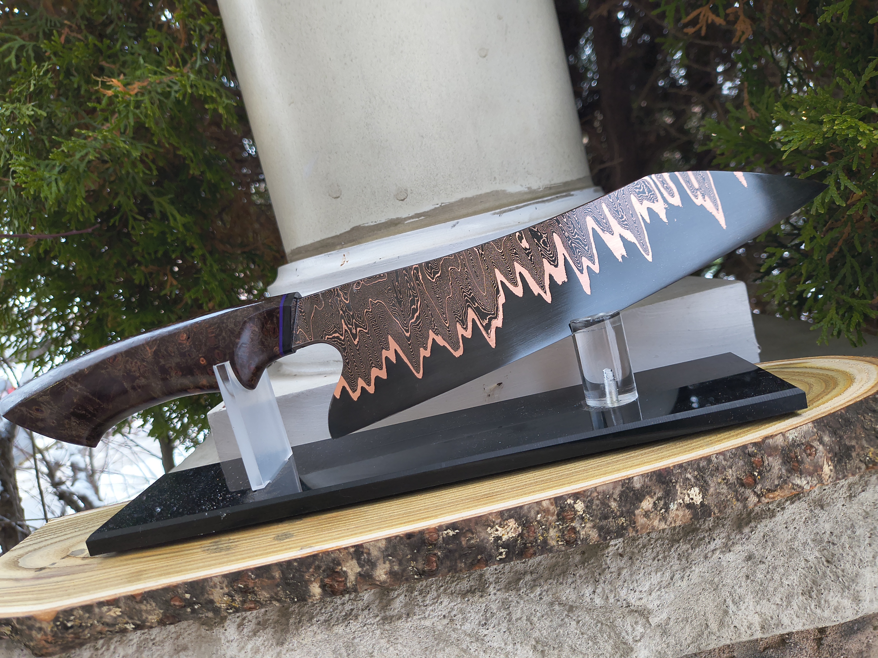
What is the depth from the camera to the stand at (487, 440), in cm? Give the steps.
Edge pixels: (97, 528), (785, 384)
True size across the view: about 31.0 cm
Apparent size = sqrt((785 - 97)^2 + (528 - 384)^2) = 703 px
Focal length: about 630 px
Depth = focal length * true size / apparent size = 630 * 31.0 / 703 = 27.8 cm
